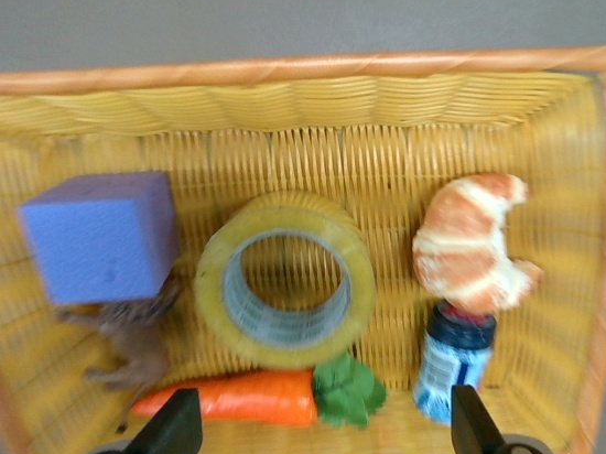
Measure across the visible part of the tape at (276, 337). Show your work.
True size ~ 11.1 cm
Edge pixels: (228, 220), (350, 343)
Apparent size = sqrt((350 - 228)**2 + (343 - 220)**2) = 173 px
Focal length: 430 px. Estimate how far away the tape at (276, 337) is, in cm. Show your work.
Depth = focal length * true size / apparent size = 430 * 11.1 / 173 = 27.6 cm
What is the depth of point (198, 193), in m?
0.290
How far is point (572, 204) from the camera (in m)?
0.271
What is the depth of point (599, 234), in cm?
26.0
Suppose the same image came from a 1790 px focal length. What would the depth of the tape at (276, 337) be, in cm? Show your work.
Depth = focal length * true size / apparent size = 1790 * 11.1 / 173 = 114.8 cm
